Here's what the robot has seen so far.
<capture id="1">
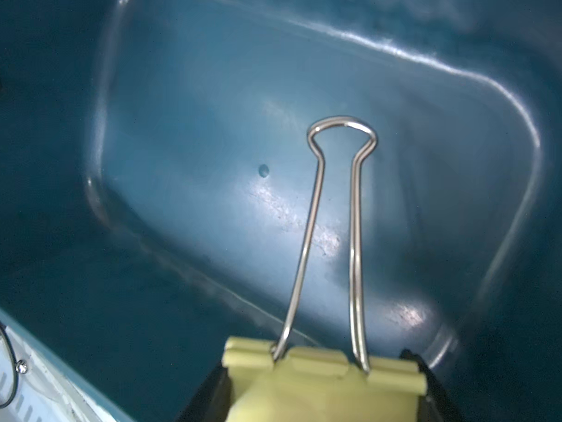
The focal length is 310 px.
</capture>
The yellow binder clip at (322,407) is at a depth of 0.072 metres.
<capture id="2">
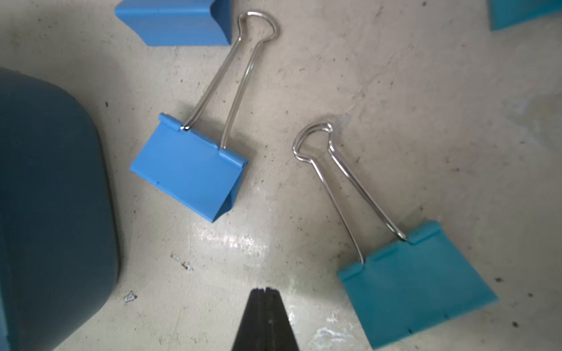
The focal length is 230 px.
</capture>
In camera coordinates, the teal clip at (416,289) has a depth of 0.102 metres.
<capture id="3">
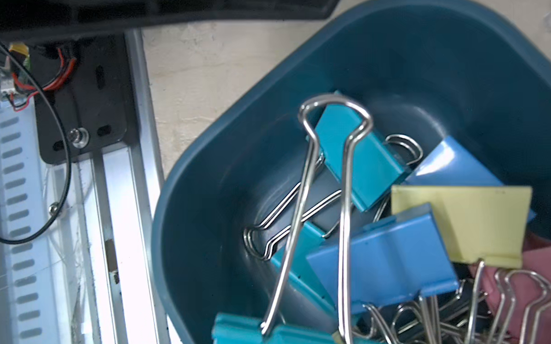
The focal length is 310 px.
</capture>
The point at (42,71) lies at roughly 0.242 metres from the camera.
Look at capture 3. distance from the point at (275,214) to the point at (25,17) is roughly 0.133 metres
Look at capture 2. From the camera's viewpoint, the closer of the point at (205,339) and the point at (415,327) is the point at (415,327).
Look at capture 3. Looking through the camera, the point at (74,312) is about 0.212 metres away.
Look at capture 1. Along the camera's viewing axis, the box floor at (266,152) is 0.146 metres out.
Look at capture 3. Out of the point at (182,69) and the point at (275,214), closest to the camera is the point at (275,214).
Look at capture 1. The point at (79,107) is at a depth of 0.177 metres.
